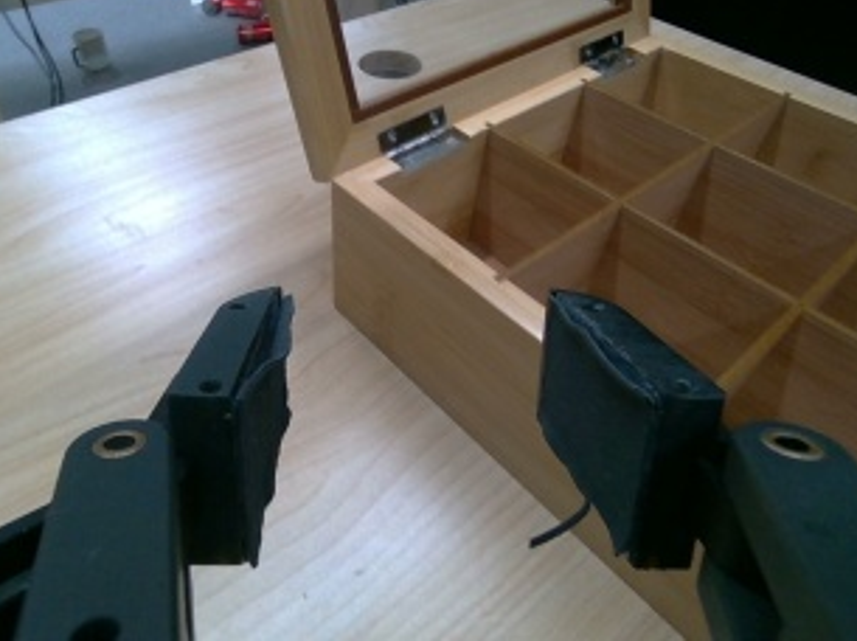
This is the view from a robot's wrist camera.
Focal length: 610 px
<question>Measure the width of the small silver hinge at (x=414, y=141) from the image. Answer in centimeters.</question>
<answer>2.0cm</answer>
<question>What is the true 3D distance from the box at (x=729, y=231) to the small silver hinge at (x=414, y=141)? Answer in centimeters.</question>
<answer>approx 15.0cm</answer>
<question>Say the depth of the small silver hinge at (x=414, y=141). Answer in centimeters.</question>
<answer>I'd estimate 26.0cm.</answer>
